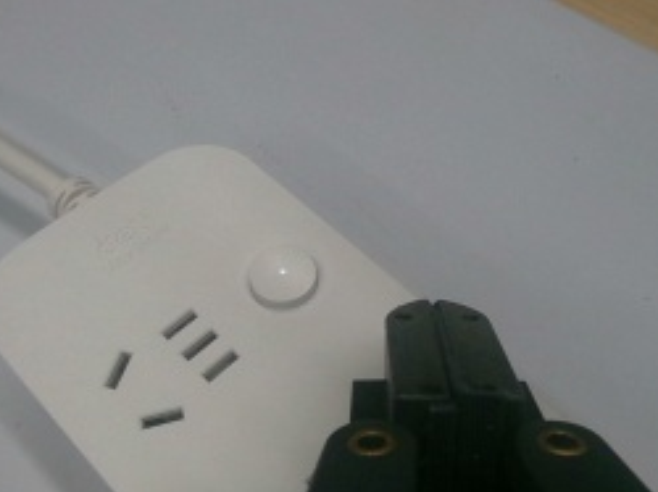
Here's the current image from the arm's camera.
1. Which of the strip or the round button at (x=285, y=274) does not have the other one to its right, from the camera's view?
the round button
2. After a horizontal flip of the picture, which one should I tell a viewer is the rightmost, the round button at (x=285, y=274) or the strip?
the strip
